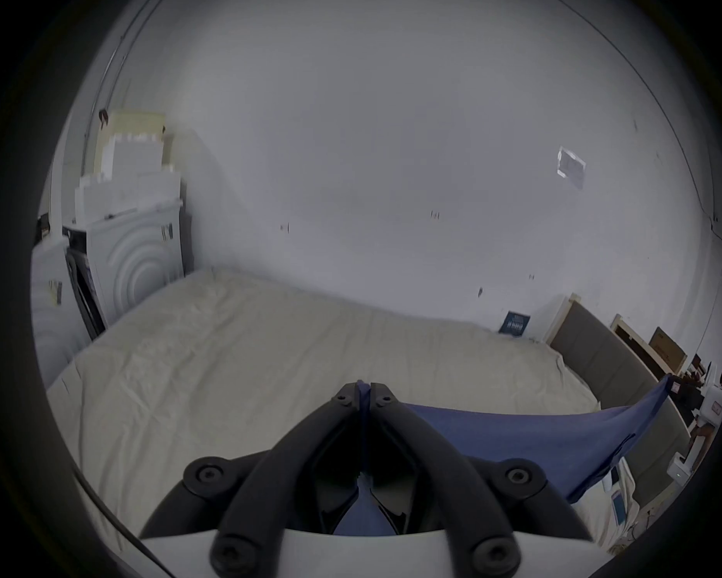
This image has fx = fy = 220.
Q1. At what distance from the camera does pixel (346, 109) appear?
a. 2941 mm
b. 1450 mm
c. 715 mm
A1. c

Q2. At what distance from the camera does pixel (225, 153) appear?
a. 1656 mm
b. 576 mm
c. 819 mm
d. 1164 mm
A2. c

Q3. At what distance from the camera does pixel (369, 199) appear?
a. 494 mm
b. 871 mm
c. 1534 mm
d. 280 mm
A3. b

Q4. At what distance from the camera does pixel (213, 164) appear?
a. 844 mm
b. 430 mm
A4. a

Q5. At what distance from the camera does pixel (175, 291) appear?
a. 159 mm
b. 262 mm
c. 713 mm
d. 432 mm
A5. c

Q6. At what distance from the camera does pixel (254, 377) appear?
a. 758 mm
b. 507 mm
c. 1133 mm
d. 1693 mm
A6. b

